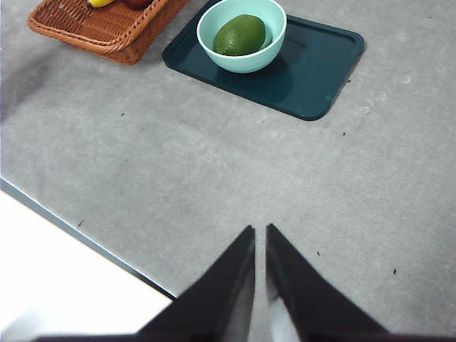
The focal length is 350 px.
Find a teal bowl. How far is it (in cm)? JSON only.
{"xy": [260, 6], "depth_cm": 49.9}
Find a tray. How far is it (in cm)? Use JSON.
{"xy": [300, 84], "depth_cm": 48.6}
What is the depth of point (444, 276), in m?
0.345
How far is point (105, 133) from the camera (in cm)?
48.3
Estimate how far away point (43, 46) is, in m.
0.594
